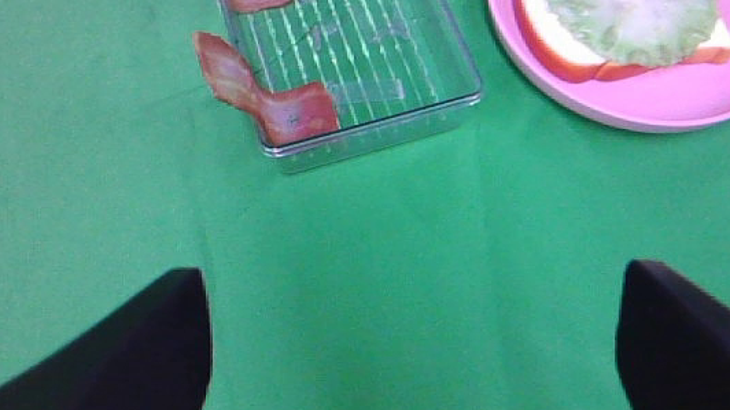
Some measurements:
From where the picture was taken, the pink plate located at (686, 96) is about 17.9 inches away.
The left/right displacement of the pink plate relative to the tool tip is 7.4 inches to the right.
